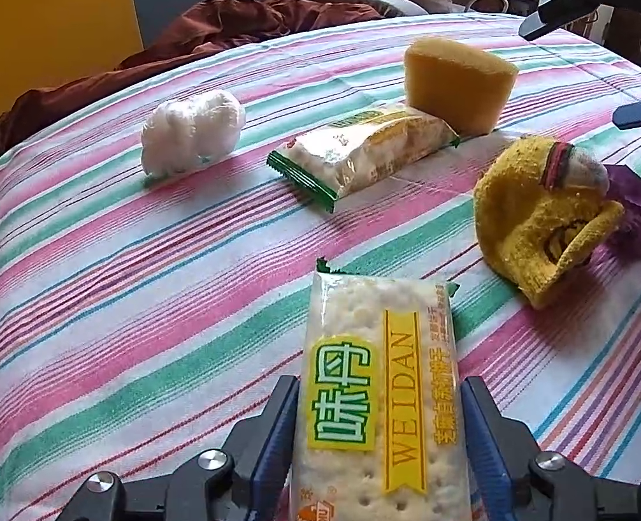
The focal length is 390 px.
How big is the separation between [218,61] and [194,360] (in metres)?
0.341

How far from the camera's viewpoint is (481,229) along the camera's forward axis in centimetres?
16.1

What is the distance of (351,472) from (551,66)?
1.583ft

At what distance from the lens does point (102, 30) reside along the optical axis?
65.1 centimetres

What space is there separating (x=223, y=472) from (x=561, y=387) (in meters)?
0.121

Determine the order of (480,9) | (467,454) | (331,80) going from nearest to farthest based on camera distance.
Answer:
(467,454) → (331,80) → (480,9)

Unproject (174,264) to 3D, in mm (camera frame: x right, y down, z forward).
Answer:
(-69, 2, 176)

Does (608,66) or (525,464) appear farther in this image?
(608,66)

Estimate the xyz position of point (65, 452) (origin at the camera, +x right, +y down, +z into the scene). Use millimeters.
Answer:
(-102, 70, 114)

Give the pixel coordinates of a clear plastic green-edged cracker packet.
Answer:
(383, 428)

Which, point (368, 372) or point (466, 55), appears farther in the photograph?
point (466, 55)

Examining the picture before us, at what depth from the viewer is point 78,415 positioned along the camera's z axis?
125mm

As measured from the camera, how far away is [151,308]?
160 millimetres

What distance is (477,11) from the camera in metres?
0.954

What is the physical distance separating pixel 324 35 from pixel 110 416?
17.03 inches

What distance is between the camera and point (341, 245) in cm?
17.8

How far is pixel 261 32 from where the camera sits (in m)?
0.554

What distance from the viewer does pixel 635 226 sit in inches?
5.39
